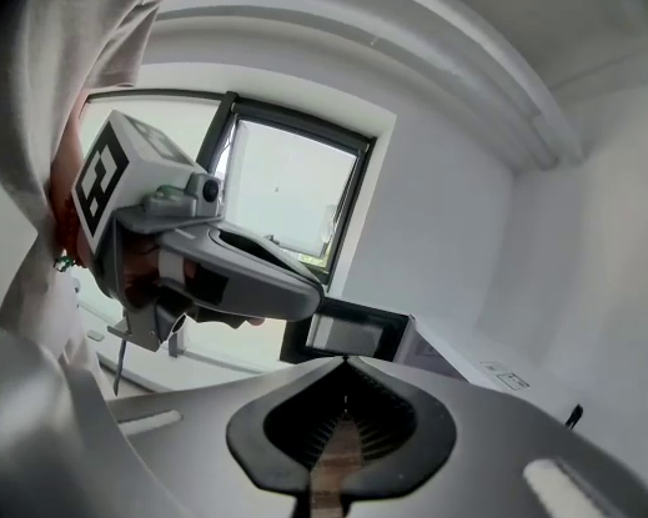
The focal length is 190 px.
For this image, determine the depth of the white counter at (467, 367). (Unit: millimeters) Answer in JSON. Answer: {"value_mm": 256}
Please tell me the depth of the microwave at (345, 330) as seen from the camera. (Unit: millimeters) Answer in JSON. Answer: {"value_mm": 530}
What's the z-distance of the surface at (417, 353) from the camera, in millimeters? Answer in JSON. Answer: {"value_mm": 538}
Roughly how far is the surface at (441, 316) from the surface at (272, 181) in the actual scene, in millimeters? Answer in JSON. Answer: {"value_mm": 1324}
